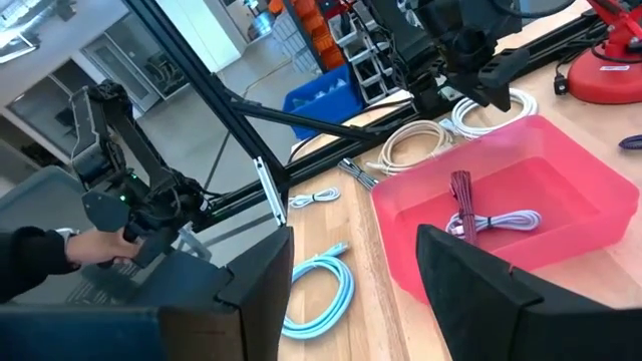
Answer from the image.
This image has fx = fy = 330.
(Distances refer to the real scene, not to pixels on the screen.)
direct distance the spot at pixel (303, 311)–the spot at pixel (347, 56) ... 78.0 inches.
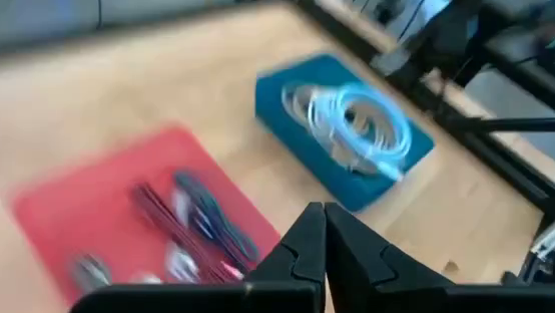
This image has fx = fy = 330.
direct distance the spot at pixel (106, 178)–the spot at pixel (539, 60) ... 39.4 inches.
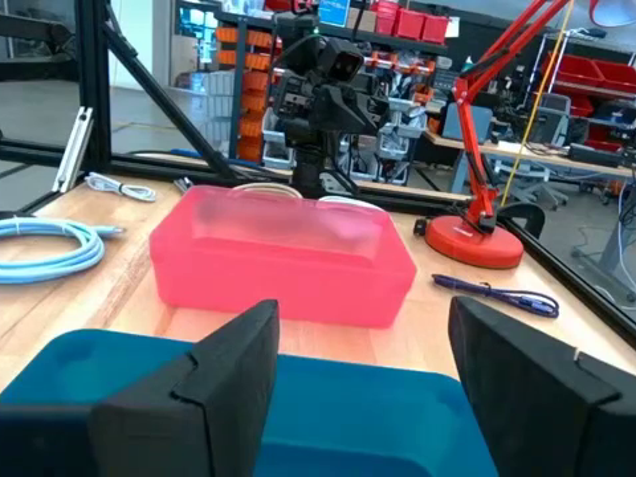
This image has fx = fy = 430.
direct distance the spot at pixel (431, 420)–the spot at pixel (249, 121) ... 106.7 inches.
